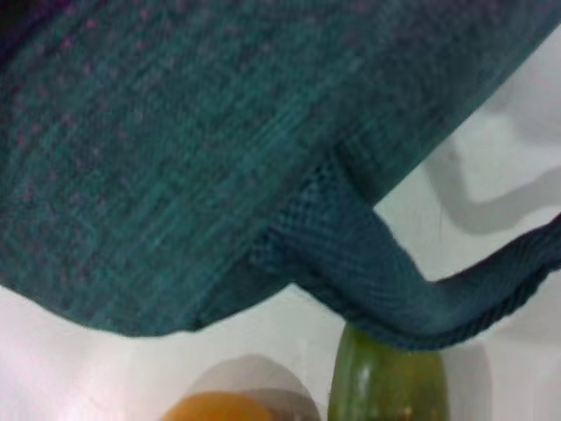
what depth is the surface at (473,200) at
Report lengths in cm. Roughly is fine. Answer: About 22 cm.
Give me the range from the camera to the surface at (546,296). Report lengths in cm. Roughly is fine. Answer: About 21 cm.
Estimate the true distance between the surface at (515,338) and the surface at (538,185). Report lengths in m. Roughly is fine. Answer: roughly 0.06 m
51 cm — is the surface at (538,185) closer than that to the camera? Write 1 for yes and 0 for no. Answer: 1
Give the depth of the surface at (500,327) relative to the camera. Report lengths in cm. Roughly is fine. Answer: Approximately 21 cm.
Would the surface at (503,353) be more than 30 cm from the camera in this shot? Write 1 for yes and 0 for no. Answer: 0
